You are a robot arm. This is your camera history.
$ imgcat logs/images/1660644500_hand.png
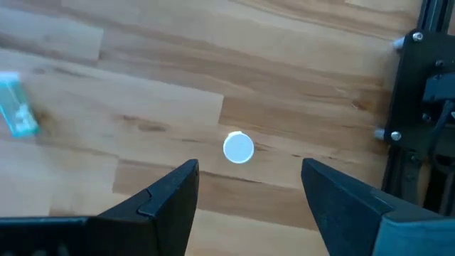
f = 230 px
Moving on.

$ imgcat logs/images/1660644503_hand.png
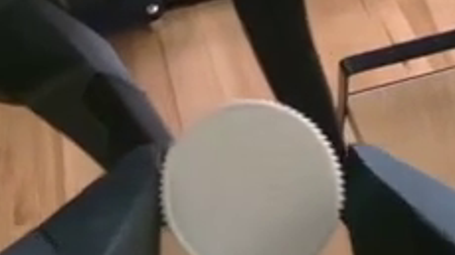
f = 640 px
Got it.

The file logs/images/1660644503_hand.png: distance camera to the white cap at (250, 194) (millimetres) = 99
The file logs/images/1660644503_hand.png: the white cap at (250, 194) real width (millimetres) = 28
